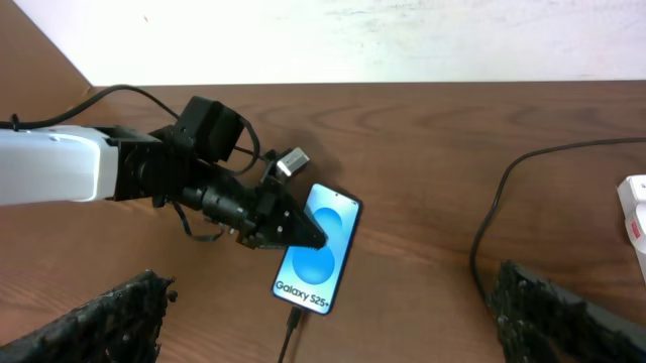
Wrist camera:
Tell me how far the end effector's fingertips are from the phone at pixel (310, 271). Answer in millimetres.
314
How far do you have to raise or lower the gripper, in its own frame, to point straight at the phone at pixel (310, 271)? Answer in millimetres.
197 down
